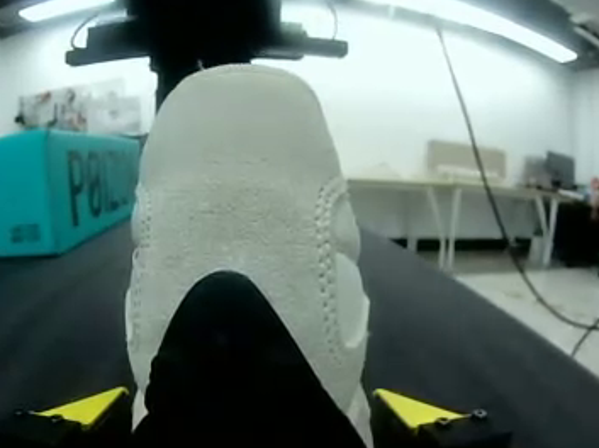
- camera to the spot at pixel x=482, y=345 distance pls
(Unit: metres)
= 0.19
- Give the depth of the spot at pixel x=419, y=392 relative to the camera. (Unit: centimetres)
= 15
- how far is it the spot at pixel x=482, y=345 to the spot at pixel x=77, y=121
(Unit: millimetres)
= 3457
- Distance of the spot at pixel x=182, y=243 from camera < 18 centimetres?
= yes
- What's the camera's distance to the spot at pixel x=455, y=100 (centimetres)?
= 325
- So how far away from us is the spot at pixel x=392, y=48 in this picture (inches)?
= 122
